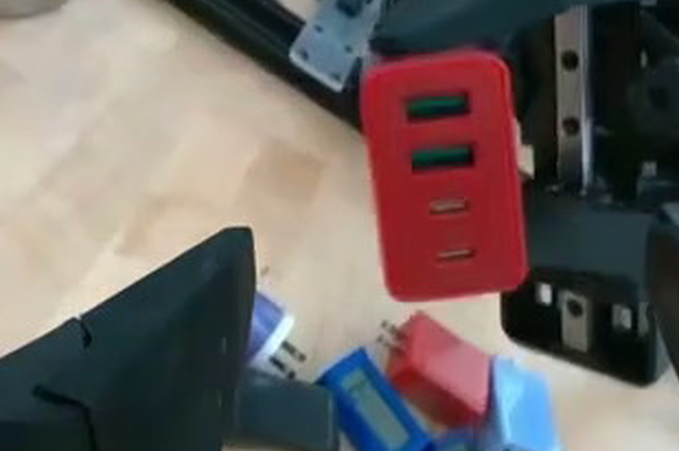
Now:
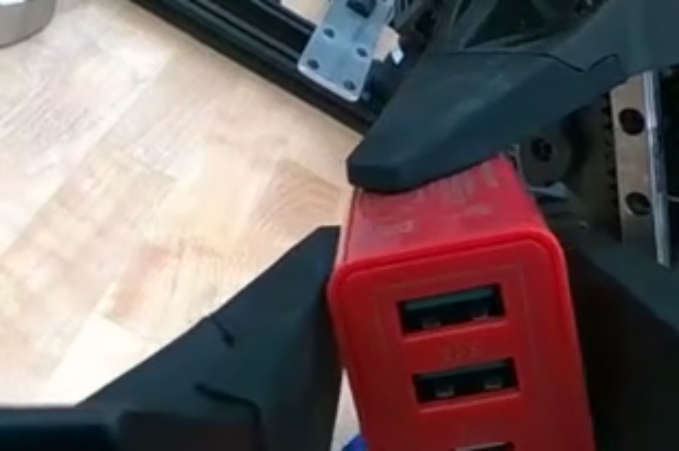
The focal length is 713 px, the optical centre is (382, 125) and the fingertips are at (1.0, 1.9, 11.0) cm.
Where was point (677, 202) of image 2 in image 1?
[602, 133]
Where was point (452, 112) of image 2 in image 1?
[443, 10]
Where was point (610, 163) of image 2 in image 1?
[552, 96]
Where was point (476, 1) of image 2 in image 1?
out of view
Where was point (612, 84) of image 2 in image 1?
[553, 12]
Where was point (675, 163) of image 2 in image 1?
[600, 98]
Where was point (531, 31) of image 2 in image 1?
out of view
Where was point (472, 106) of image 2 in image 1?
[456, 7]
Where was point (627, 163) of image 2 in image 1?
[565, 94]
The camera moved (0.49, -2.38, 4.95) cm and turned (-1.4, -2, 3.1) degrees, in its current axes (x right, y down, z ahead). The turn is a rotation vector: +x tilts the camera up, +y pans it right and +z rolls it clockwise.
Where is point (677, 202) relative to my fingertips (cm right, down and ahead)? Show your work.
Same point in image 1: (602, 133)
Lens distortion: small
Corrected for the turn = (602, 133) rotated by (1.4, 2, -3.1) degrees = (629, 103)
Disparity in y = 103 - 202 = -99 px
Pixels from centre = 103 - 125 = -22 px
Depth = (focal length × move down - pixels from centre × move ahead) / disparity = (713 × (-2.38) - (-22) × 4.95) / (-99) = (-1696.94 - (-108.9)) / (-99) = -1588.04 / (-99) = 16.0 cm
Right of the camera = (x - centre x) × depth / focal length = (677 - 382) × 16.0 / 713 = 6.6 cm
Down from the camera = (y - centre y) × depth / focal length = (202 - 125) × 16.0 / 713 = 1.7 cm
From the fingertips = (right, down, depth) - fingertips = (6.6, 1.7, 16.0) - (1.0, 1.9, 11.0) = (5.6, -0.2, 5.0) cm
Between the fingers? no
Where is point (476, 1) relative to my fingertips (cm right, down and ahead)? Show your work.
Same point in image 1: out of view, so can't triangulate
Estimated depth ≈ 14.8 cm
Right of the camera = (x - centre x) × depth / focal length = (476 - 382) × 14.8 / 713 = 2.0 cm
Down from the camera = (y - centre y) × depth / focal length = (1 - 125) × 14.8 / 713 = -2.6 cm
From the fingertips = (right, down, depth) - fingertips = (2.0, -2.6, 14.8) - (1.0, 1.9, 11.0) = (1.0, -4.5, 3.8) cm
Between the fingers? no
